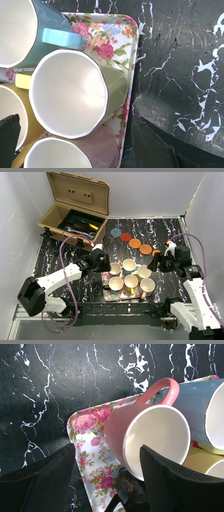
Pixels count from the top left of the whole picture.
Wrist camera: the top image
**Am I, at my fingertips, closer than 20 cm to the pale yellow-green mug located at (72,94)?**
yep

